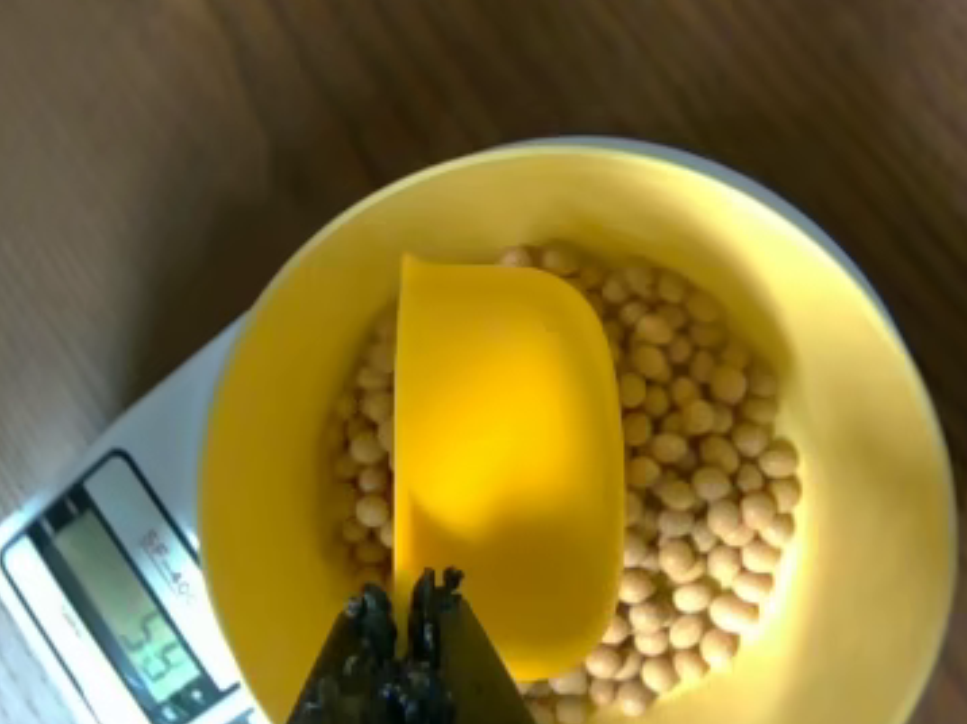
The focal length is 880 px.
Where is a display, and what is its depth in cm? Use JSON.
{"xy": [155, 649], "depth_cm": 22.9}
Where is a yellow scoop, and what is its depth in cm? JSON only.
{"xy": [509, 455], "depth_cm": 10.9}
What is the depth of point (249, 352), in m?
0.156
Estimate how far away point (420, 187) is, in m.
0.146
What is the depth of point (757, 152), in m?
0.212
